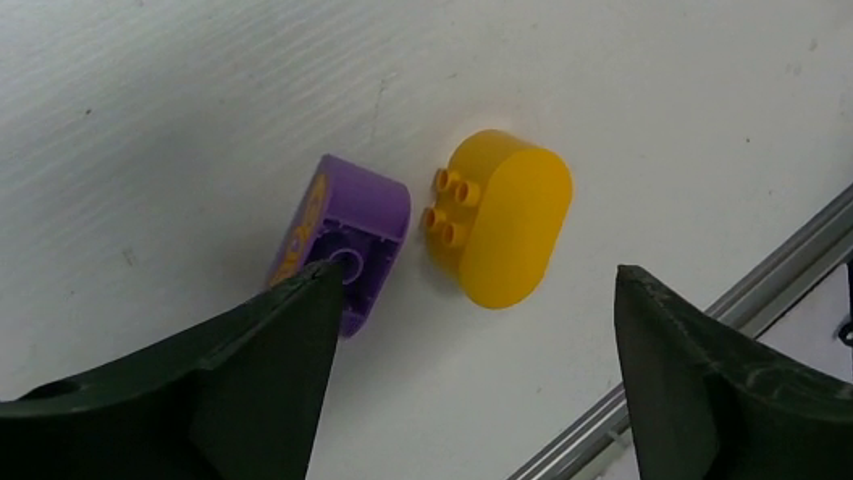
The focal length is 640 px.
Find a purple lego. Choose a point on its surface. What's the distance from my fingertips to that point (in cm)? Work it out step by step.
Where the fingertips would meet: pixel (475, 278), depth ≈ 14.9 cm
Purple lego: pixel (351, 223), depth ≈ 21.0 cm
Forward = object depth - fingertip depth = 21.0 - 14.9 = 6.1 cm
Right of the fingertips ≈ -4.3 cm
Down from the fingertips ≈ -1.1 cm
Straight-line distance = √(forward² + right² + down²) = √(6.1² + (-4.3)² + (-1.1)²) = 7.5 cm
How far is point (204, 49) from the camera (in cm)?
19.1
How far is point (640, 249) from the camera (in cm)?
31.6
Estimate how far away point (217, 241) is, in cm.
21.1
